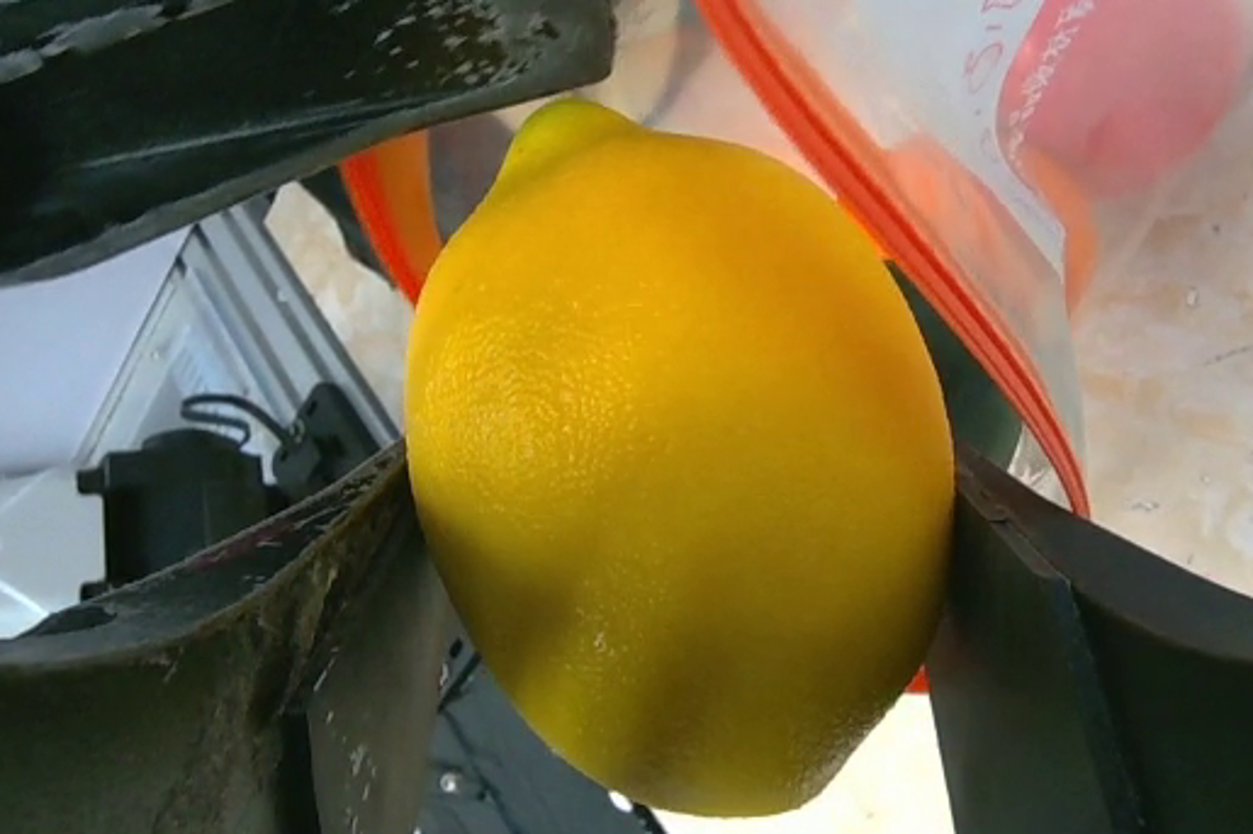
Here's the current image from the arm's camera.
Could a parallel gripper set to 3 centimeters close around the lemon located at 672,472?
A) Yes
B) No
B
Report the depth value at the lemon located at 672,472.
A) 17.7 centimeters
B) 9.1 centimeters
B
